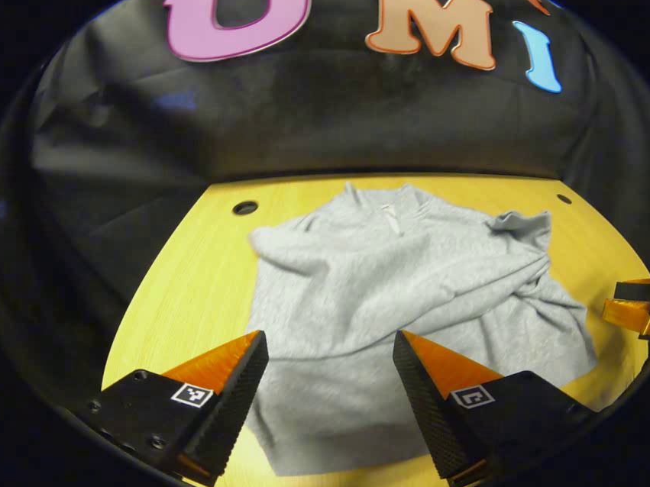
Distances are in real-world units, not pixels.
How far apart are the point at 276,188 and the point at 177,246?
250 mm

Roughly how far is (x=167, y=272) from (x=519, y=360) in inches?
19.07

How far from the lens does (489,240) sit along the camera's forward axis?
278 mm

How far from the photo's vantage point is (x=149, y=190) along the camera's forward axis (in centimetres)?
44.2

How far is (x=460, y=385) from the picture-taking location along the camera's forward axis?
72 millimetres

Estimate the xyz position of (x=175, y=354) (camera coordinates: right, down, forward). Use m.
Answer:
(-0.176, 0.149, 0.219)

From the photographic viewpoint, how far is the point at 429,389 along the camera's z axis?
0.075 metres

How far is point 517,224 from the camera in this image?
253 mm

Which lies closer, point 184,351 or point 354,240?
point 184,351

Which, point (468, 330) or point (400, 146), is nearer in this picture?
point (468, 330)

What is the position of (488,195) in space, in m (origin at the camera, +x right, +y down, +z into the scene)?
(0.368, -0.119, 0.452)

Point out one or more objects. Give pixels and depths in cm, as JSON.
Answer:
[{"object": "grey sweatshirt", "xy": [395, 300], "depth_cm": 23.9}, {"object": "yellow wooden table", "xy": [189, 277], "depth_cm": 32.0}]

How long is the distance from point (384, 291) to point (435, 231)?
0.131 meters

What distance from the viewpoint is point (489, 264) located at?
9.54 inches

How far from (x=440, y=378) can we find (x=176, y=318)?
305 millimetres

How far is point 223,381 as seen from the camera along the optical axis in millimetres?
81

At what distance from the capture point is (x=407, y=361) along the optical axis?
10.9 centimetres

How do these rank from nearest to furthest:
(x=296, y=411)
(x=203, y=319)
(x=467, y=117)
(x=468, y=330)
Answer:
1. (x=296, y=411)
2. (x=468, y=330)
3. (x=203, y=319)
4. (x=467, y=117)
